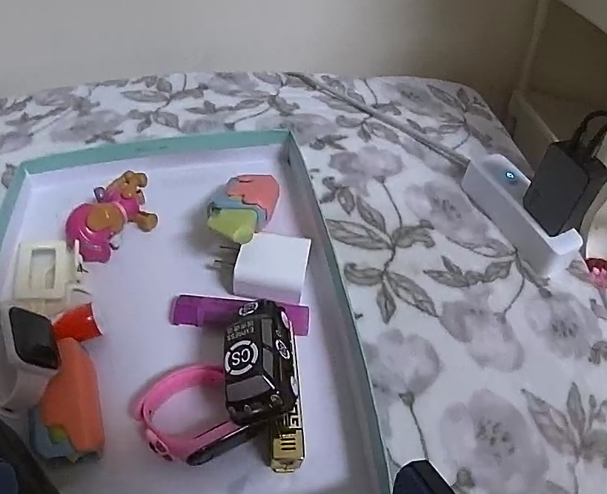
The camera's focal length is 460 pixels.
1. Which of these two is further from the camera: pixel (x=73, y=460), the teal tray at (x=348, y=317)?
teal tray at (x=348, y=317)
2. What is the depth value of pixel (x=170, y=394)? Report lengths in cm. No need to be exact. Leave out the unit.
23
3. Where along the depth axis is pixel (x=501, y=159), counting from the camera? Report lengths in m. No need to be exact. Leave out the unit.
0.38
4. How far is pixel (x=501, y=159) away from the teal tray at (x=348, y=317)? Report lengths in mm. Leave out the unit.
238
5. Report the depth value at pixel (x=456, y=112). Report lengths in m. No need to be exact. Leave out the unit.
0.50
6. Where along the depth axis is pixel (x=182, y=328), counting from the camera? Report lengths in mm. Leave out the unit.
262
